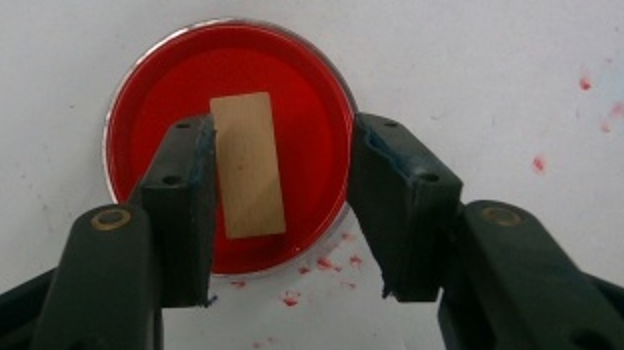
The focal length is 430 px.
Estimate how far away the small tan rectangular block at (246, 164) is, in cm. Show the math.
Actual size ~ 3.5 cm
Endpoints: (238, 94), (255, 235)
Apparent size = sqrt((255 - 238)**2 + (235 - 94)**2) = 142 px
Distance from the camera = focal length * actual size / apparent size = 430 * 3.5 / 142 = 10.6 cm
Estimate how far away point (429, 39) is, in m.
0.141
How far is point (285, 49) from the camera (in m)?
0.130
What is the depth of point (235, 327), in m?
0.146
